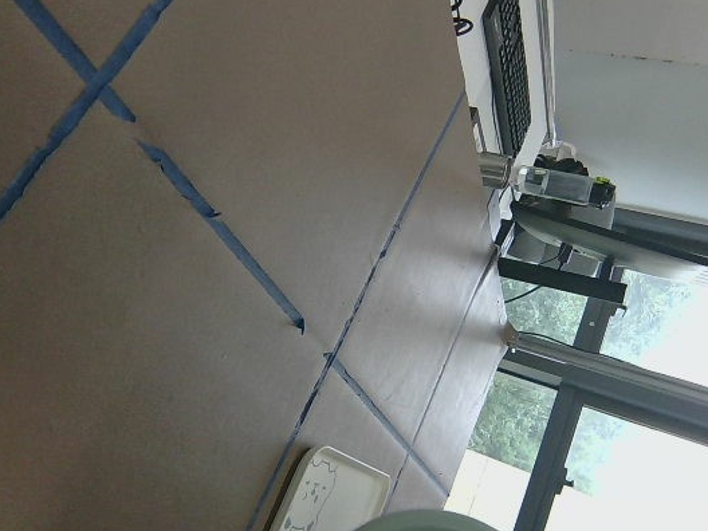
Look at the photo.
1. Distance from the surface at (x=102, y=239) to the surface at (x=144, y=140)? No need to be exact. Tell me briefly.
The surface at (x=102, y=239) lies at a distance from the surface at (x=144, y=140) of about 0.06 m.
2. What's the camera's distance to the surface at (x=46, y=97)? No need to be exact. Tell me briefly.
In this image, the depth of the surface at (x=46, y=97) is roughly 0.32 m.
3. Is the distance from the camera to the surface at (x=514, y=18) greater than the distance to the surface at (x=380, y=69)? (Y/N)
Y
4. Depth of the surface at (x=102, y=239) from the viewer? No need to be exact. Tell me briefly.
The distance between the lens and the surface at (x=102, y=239) is 0.37 m.
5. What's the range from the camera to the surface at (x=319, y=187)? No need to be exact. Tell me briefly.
Measured from the camera, the surface at (x=319, y=187) is 0.56 m away.
